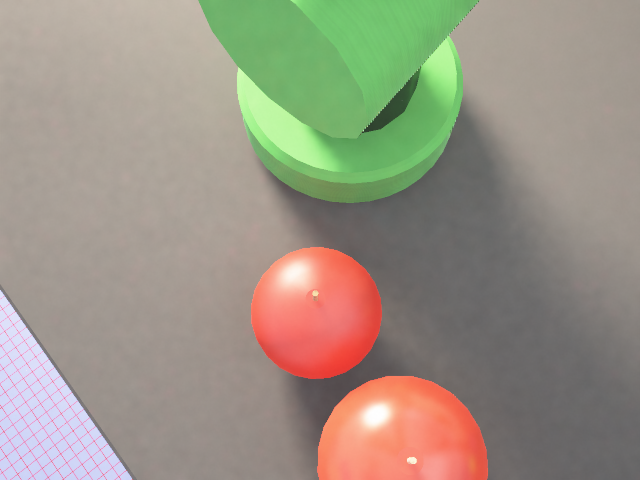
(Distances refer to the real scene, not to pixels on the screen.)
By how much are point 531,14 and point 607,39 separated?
0.04 metres

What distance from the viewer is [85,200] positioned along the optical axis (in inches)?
14.94

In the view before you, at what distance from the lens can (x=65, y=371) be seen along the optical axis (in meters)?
0.35

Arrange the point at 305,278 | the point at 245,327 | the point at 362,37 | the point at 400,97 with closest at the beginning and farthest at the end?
the point at 362,37, the point at 305,278, the point at 400,97, the point at 245,327

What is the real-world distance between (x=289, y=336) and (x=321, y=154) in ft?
0.31

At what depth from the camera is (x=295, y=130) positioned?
35.3 cm

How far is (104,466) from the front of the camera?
1215 millimetres

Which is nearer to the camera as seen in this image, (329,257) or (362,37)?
(362,37)

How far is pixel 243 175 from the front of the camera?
1.258ft

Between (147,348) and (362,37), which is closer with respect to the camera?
(362,37)

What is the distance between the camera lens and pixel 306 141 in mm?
351

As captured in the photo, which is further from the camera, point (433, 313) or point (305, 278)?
point (433, 313)

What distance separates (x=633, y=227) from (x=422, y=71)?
13.8 cm

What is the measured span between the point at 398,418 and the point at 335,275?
0.07m

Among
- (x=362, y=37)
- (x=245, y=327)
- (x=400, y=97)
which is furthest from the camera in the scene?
(x=245, y=327)

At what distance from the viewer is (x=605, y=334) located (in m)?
0.35

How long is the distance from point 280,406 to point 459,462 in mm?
101

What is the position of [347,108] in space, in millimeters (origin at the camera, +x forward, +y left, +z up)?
(274, -11, 51)

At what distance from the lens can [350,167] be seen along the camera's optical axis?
1.136ft

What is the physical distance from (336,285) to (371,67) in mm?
99

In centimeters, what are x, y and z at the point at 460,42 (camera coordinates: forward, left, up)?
(40.7, -8.1, 11.3)

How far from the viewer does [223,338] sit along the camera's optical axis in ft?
1.17

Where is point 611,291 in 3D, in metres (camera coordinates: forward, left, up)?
(0.362, -0.149, -0.026)
